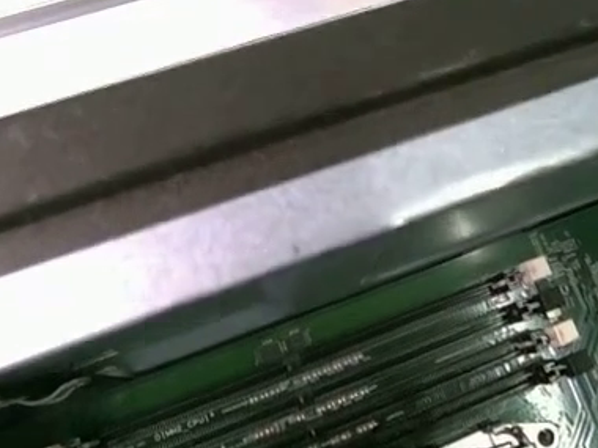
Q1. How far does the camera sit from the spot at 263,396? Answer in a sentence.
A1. The camera sees the spot at 263,396 at a depth of 19.1 cm.

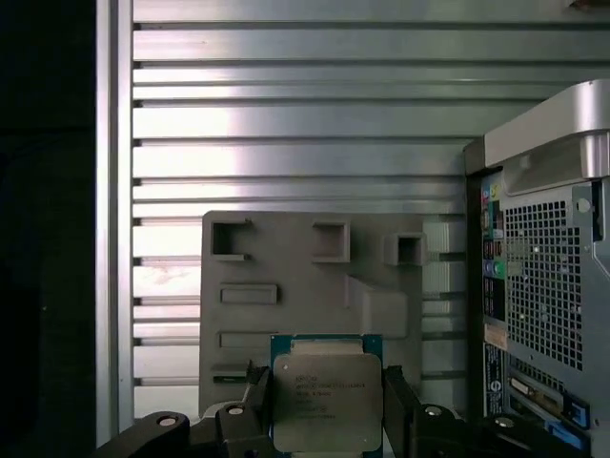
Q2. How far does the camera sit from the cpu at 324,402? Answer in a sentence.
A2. The camera sees the cpu at 324,402 at a depth of 14.7 cm.

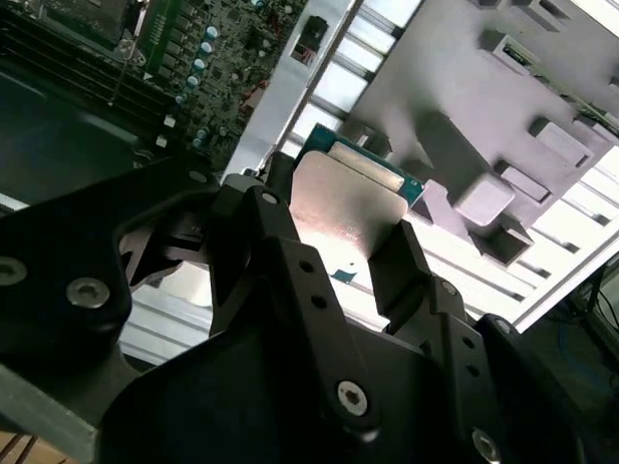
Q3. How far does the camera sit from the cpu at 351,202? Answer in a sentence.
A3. The camera sees the cpu at 351,202 at a depth of 14.6 cm.

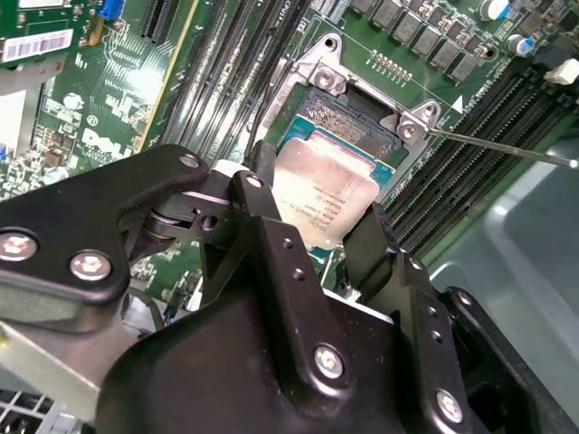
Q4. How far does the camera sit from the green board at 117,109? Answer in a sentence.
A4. The camera sees the green board at 117,109 at a depth of 17.3 cm.

